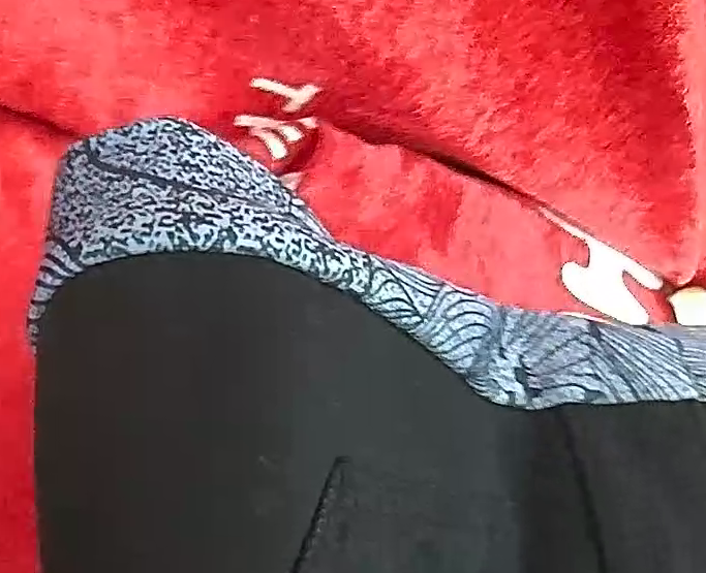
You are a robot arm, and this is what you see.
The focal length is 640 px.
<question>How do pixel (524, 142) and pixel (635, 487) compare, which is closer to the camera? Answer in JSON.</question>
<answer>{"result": "pixel (635, 487)"}</answer>
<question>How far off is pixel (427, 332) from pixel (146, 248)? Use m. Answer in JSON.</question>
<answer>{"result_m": 0.068}</answer>
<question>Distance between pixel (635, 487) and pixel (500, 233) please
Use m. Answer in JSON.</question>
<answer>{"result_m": 0.236}</answer>
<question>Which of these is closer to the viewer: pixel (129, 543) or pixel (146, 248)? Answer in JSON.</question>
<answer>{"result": "pixel (129, 543)"}</answer>
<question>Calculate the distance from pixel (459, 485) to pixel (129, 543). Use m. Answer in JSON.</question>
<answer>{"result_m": 0.077}</answer>
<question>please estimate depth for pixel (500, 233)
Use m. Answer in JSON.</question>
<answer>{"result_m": 0.379}</answer>
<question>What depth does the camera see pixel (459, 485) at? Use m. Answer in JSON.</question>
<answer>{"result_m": 0.133}</answer>
